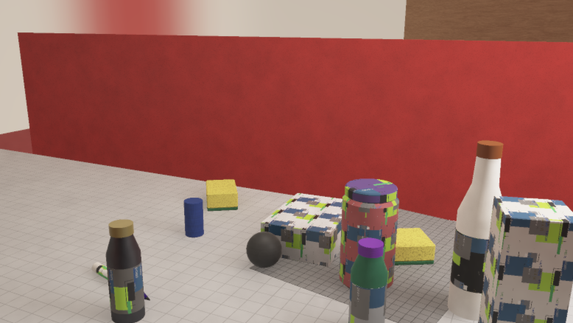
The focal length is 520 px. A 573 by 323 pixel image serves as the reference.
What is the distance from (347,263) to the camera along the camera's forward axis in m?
0.741

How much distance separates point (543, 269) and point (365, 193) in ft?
0.801

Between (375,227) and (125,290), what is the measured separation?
0.339m

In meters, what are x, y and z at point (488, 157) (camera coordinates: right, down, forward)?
(0.248, -0.005, 0.636)

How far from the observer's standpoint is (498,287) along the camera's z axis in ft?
1.778

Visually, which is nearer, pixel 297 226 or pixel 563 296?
pixel 563 296

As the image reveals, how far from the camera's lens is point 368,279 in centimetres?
60.7

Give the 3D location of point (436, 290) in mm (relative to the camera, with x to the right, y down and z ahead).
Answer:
(219, 188, 753)

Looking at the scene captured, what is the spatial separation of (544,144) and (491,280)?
680 mm

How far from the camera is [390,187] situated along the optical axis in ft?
2.389

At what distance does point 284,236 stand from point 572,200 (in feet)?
2.283

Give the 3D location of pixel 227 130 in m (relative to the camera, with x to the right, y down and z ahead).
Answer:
(-0.168, -0.087, 1.478)

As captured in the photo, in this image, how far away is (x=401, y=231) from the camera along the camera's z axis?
881 mm

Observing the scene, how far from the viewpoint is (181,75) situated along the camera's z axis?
1.503 metres

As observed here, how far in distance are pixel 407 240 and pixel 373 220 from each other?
0.542 ft

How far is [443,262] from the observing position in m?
0.841

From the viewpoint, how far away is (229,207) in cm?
107.0

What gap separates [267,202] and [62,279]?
468 mm

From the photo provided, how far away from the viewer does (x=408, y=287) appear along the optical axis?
29.86 inches
